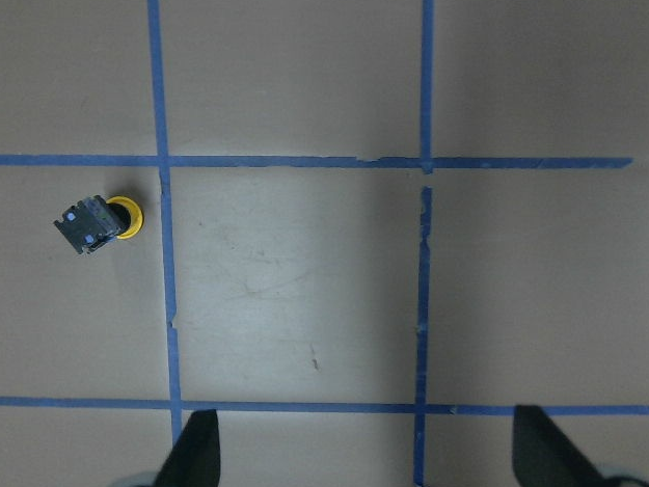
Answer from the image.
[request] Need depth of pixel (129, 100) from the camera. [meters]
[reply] Close to 0.433 meters.
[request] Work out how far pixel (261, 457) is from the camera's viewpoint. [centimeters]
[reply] I'd say 48.9 centimeters.
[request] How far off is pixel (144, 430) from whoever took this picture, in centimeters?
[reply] Roughly 48.6 centimeters from the viewpoint.
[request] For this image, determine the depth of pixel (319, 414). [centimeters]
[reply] 48.0 centimeters from the camera.
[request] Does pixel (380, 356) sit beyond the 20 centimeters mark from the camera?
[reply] Yes
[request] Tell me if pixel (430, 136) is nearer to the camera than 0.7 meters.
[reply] Yes
